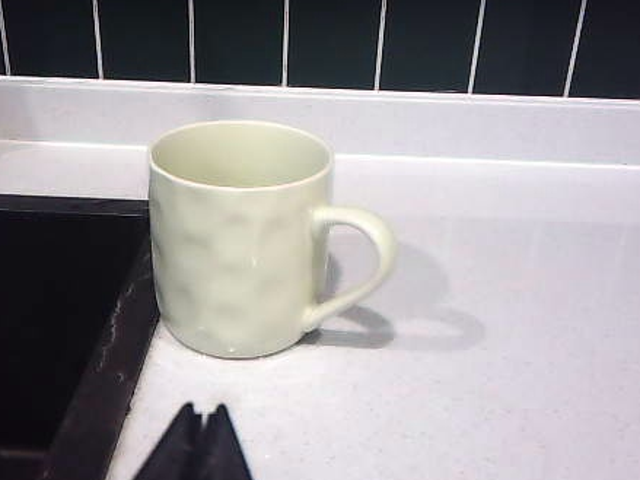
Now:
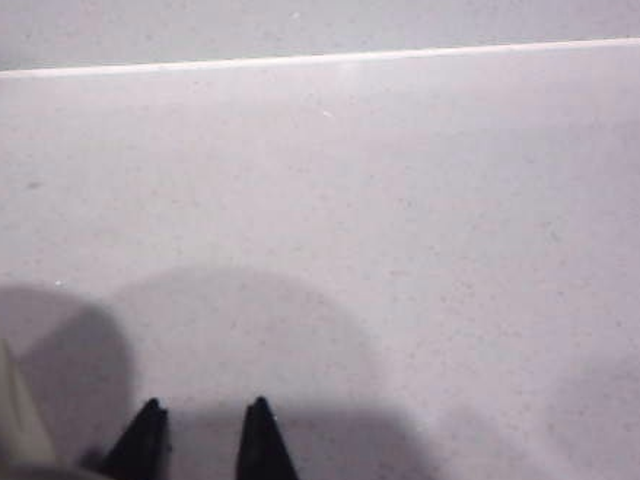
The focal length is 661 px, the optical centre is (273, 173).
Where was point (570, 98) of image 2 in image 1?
[580, 189]
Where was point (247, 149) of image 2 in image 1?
[384, 193]
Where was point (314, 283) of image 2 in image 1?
[420, 243]
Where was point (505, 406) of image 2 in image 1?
[514, 289]
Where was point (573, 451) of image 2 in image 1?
[545, 305]
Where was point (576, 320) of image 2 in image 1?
[559, 268]
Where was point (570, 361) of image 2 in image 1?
[551, 280]
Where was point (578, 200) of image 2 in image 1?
[572, 229]
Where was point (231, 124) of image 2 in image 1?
[375, 183]
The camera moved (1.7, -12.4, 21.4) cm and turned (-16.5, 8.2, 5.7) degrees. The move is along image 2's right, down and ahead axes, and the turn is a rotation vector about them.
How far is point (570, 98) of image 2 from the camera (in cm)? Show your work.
In image 1: (580, 189)
Lens distortion: small
Corrected for the turn = (580, 189) rotated by (16.5, -8.2, -5.7) degrees = (472, -27)
Disparity in y = -27 − 98 = -125 px
Pixels from centre = -27 − 173 = -200 px
Depth = (focal length × move down − pixels from centre × move ahead) / disparity = (661 × (-12.4) − (-200) × 21.4) / (-125) = (-8196.4 − (-4280)) / (-125) = -3916.4 / (-125) = 31.3 cm
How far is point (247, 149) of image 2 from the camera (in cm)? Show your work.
In image 1: (384, 193)
Lens distortion: small
Corrected for the turn = (384, 193) rotated by (16.5, -8.2, -5.7) degrees = (282, -7)
Disparity in y = -7 − 149 = -156 px
Pixels from centre = -7 − 173 = -180 px
Depth = (focal length × move down − pixels from centre × move ahead) / disparity = (661 × (-12.4) − (-180) × 21.4) / (-156) = (-8196.4 − (-3852)) / (-156) = -4344.4 / (-156) = 27.8 cm
